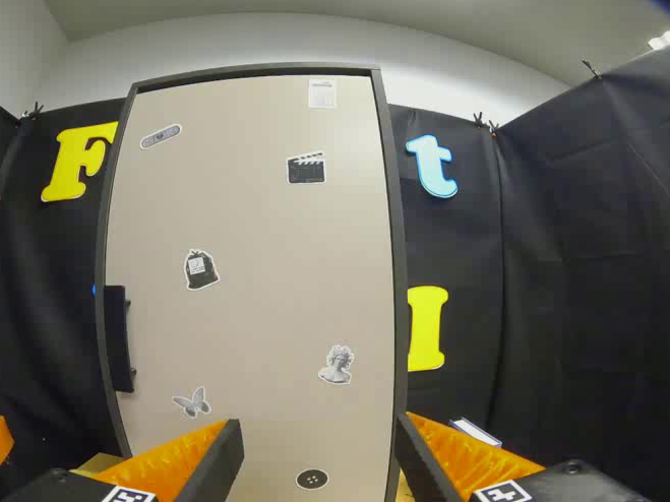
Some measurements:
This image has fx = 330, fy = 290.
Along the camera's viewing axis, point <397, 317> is 13 inches out.
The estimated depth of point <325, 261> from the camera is 13 inches.
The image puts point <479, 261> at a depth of 38 inches.
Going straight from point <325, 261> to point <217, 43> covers 54 inches.
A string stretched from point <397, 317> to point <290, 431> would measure 7 inches.
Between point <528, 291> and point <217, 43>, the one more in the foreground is point <528, 291>.
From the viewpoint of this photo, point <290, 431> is 12 inches away.
